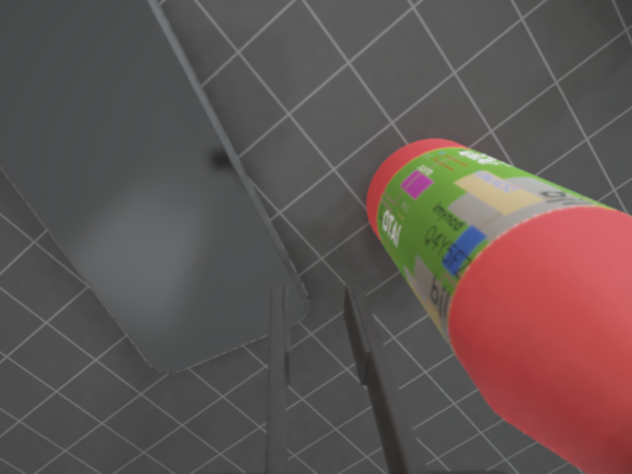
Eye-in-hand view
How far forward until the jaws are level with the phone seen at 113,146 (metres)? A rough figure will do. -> 0.04 m
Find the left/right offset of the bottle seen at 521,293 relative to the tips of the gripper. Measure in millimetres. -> right: 31 mm
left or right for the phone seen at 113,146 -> left
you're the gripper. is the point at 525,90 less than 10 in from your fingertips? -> yes
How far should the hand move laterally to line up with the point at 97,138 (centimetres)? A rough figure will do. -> left: 7 cm
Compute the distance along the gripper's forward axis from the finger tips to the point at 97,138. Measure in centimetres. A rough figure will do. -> 4 cm
